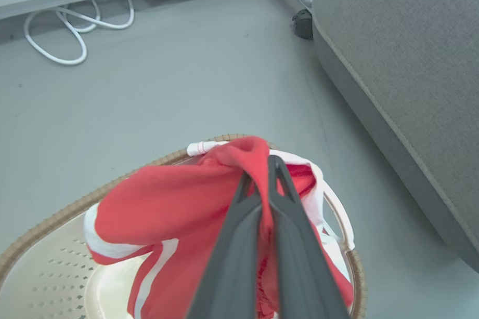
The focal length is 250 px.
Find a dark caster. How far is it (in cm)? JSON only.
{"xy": [303, 23], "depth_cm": 57.3}
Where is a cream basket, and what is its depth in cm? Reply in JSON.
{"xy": [43, 289], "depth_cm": 22.7}
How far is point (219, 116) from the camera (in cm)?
46.0
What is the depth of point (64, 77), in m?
0.43
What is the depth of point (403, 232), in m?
0.43
